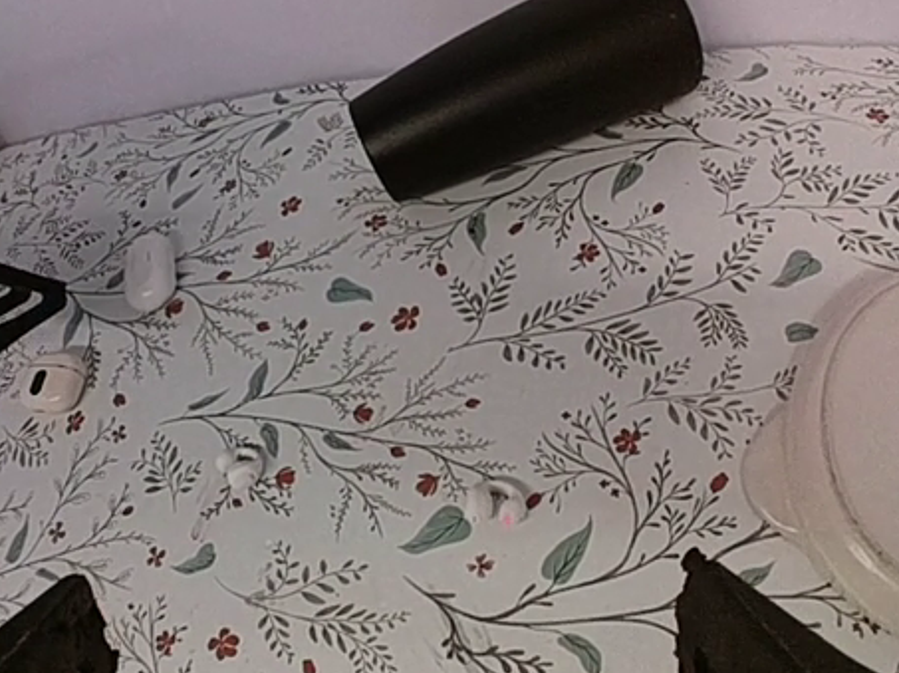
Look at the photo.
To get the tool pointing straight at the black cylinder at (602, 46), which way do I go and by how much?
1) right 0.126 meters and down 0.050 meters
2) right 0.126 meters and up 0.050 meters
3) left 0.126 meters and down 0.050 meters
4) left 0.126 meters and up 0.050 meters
2
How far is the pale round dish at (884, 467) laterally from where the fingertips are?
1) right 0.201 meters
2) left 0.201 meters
1
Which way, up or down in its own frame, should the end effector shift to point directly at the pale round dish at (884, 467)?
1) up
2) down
2
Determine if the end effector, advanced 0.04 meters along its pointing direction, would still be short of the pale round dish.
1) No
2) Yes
2
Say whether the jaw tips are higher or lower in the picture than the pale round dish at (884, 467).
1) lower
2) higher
1
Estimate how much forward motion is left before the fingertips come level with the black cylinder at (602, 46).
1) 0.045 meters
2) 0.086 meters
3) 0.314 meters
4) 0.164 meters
3
